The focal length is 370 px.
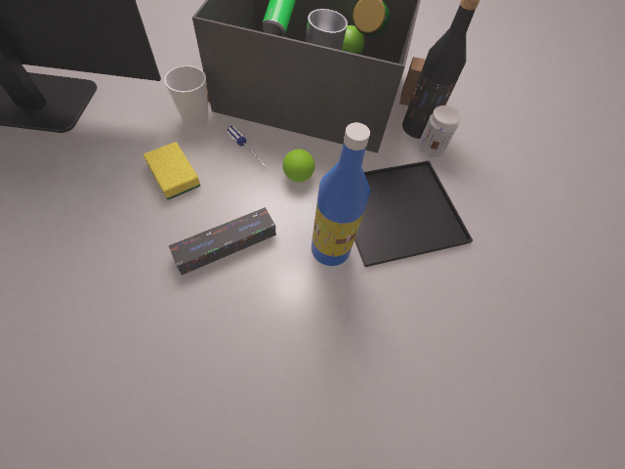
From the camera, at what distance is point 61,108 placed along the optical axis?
835 millimetres

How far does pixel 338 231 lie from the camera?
0.58 metres

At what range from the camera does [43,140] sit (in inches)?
31.46

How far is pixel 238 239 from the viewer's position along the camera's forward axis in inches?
26.28

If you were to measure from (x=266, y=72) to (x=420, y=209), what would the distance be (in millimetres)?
417

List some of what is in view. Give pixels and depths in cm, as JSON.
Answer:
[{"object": "bottle", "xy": [342, 200], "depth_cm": 52.5}, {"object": "box", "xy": [223, 240], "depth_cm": 66.4}, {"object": "jar", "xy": [371, 17], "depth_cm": 76.7}, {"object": "sponge", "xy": [172, 170], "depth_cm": 74.3}]

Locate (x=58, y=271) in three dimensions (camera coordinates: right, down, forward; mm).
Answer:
(-446, 64, 654)

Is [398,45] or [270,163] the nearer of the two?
[270,163]

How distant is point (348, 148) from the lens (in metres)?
0.46

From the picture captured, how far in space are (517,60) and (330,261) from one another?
2.833 feet

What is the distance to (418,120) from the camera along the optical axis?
0.84 m

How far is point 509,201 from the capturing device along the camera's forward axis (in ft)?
2.62

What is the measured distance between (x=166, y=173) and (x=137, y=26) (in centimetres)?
26.2

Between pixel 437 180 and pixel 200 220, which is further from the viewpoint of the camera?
pixel 437 180

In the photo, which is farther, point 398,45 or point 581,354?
point 398,45

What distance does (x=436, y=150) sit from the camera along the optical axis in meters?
0.82

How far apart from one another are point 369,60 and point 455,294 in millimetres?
450

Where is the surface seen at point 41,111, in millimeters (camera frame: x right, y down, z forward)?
(-600, -272, 826)
